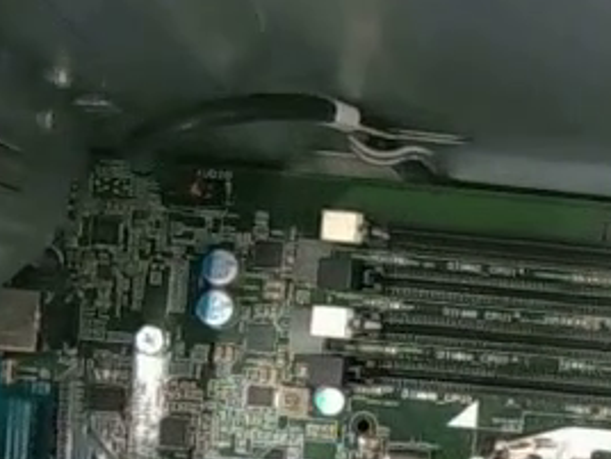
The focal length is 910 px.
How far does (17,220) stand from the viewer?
15.0 cm

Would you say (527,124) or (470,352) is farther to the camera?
(470,352)

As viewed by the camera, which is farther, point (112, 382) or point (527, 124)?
point (112, 382)

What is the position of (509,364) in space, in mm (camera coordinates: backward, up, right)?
(-205, -31, 47)

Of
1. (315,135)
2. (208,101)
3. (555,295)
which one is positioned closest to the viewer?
(208,101)

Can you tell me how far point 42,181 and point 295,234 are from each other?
0.070 m

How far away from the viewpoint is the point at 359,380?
206 mm

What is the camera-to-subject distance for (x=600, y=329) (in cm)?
20.4

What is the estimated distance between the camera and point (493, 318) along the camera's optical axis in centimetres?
20.6

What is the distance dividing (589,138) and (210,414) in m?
0.106

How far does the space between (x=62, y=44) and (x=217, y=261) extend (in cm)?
7.7

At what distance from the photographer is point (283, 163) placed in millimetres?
211

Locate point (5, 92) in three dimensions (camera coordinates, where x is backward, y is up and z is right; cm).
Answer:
(-13.6, 1.9, -4.2)

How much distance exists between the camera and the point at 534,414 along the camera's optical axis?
0.669 feet

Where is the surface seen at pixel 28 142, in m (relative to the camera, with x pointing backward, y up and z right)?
(-0.147, 0.013, -0.042)

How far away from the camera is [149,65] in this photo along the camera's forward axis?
143mm

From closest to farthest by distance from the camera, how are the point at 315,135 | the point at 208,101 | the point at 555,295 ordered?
the point at 208,101 < the point at 315,135 < the point at 555,295

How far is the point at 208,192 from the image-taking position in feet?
0.705

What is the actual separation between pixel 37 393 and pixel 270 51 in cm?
11.2

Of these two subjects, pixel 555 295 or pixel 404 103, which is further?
pixel 555 295

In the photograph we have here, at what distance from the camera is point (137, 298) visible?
0.701ft

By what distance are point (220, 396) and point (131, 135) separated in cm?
7.4

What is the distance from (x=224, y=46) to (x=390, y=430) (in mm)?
107
